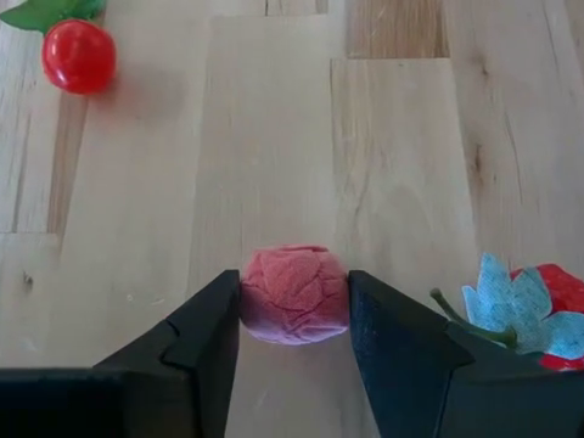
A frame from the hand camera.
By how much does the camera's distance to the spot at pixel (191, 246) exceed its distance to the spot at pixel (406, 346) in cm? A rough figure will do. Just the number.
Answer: 5
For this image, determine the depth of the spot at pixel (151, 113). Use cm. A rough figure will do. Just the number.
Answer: 14
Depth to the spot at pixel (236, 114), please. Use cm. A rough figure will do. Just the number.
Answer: 14
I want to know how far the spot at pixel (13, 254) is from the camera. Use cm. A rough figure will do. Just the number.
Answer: 12
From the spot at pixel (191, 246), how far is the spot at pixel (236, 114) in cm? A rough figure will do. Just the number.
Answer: 5
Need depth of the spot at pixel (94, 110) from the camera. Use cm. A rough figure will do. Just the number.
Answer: 14
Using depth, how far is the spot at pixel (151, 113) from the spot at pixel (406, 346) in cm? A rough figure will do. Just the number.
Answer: 12
